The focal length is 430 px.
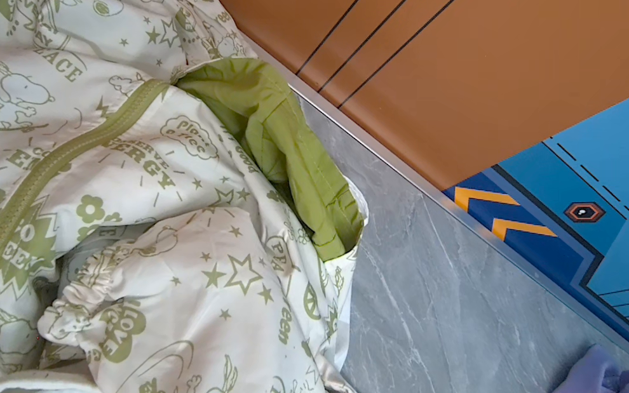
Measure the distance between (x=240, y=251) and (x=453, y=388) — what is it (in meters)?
0.36

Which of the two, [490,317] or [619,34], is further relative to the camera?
[490,317]

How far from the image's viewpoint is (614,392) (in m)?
0.60

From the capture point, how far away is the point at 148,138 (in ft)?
1.04

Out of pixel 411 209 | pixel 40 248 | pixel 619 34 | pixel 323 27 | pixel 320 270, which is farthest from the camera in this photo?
pixel 411 209

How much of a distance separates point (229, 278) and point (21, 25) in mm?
272

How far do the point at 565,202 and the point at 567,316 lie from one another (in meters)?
0.20

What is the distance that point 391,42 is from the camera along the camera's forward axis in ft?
1.63

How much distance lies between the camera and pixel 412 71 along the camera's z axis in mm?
517

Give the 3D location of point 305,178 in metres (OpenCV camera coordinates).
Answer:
(-0.008, -0.013, 0.338)

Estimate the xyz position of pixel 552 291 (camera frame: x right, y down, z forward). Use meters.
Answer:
(0.375, 0.139, 0.688)

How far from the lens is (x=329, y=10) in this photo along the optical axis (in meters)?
0.49

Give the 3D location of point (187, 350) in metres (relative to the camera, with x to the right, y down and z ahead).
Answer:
(-0.081, 0.091, 0.270)

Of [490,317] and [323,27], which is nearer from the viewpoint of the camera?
[323,27]

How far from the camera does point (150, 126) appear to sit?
33.0 centimetres

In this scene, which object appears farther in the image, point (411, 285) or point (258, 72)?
point (411, 285)

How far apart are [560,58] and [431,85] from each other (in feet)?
0.45

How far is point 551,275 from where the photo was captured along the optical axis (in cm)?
72.7

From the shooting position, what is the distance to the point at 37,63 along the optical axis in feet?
1.03

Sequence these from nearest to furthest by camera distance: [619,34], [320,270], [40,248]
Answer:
[40,248], [320,270], [619,34]

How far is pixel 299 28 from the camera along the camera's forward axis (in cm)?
52.6

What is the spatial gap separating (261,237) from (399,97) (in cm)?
31.3

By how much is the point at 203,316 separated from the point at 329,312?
0.388ft
